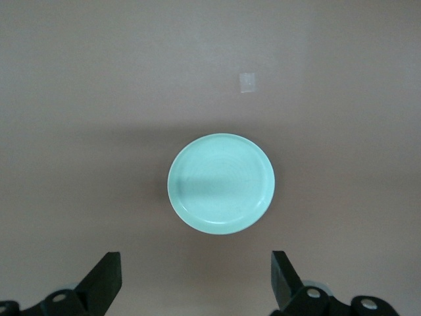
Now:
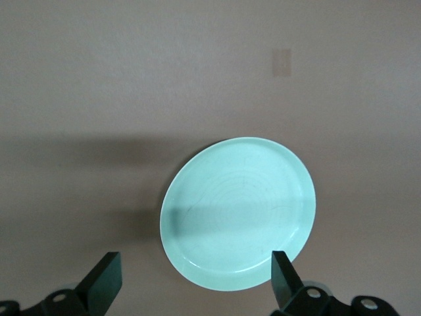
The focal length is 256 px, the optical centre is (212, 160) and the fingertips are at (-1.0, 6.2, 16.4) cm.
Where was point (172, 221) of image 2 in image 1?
[177, 185]
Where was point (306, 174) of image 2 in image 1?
[267, 160]
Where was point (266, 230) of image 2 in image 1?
[242, 196]
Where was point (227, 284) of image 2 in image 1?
[216, 230]
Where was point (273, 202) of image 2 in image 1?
[245, 177]
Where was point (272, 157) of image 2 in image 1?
[242, 147]
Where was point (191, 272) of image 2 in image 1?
[191, 220]
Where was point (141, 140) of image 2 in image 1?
[153, 133]
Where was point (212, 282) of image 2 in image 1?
[206, 228]
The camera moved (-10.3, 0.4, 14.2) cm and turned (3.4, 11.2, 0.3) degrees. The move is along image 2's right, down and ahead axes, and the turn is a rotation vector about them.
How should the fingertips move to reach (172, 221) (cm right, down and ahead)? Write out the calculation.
Match in image 1: (177, 185)
Lens distortion: small
Without the rotation = (177, 185) rotated by (-3.4, -11.2, -0.3) degrees = (124, 202)
Shift in x = 124 - 172 = -48 px
Pixels from centre = 124 - 212 = -88 px
Depth = (focal length · move right - pixels from centre · move ahead) / shift = (256 · (-10.3) - (-88) · 14.2) / (-48) = (-2636.8 - (-1249.6)) / (-48) = -1387.2 / (-48) = 28.9 cm
Right of the camera = (x - centre x) · depth / focal length = (172 - 212) · 28.9 / 256 = -4.5 cm
Down from the camera = (y - centre y) · depth / focal length = (221 - 160) · 28.9 / 256 = 6.9 cm
From the fingertips = (right, down, depth) - fingertips = (-4.5, 6.9, 28.9) - (-1.0, 6.2, 16.4) = (-3.5, 0.7, 12.5) cm
Between the fingers? no
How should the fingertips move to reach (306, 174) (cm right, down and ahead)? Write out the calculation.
Match in image 1: (267, 160)
Lens distortion: small
Without the rotation = (267, 160) rotated by (-3.4, -11.2, -0.3) degrees = (216, 175)
Shift in x = 216 - 306 = -90 px
Pixels from centre = 216 - 212 = 4 px
Depth = (focal length · move right - pixels from centre · move ahead) / shift = (256 · (-10.3) - 4 · 14.2) / (-90) = (-2636.8 - 56.8) / (-90) = -2693.6 / (-90) = 29.9 cm
Right of the camera = (x - centre x) · depth / focal length = (306 - 212) · 29.9 / 256 = 11.0 cm
Down from the camera = (y - centre y) · depth / focal length = (174 - 160) · 29.9 / 256 = 1.6 cm
From the fingertips = (right, down, depth) - fingertips = (11.0, 1.6, 29.9) - (-1.0, 6.2, 16.4) = (12.0, -4.6, 13.5) cm
Between the fingers? no
